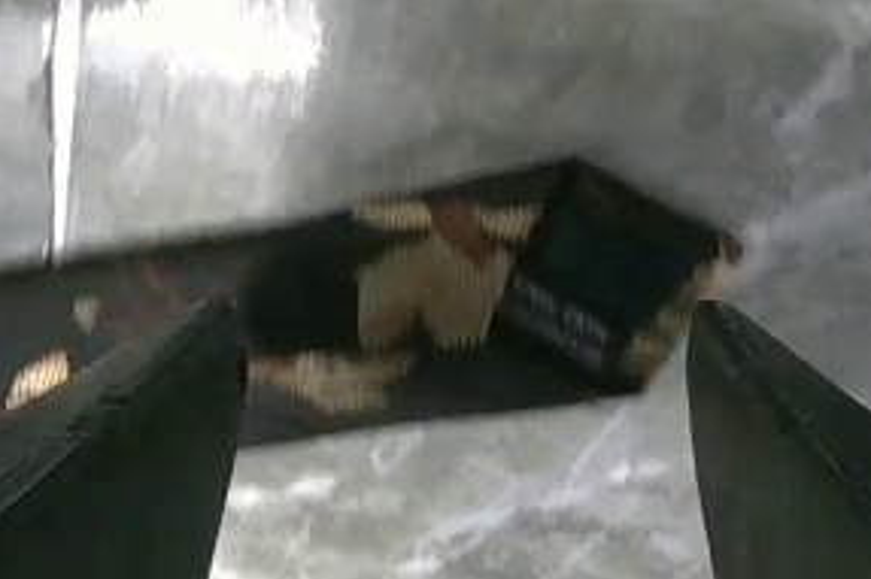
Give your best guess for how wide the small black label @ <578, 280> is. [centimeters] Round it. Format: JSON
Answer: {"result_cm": 2}
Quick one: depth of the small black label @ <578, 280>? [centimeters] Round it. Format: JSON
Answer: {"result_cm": 15}
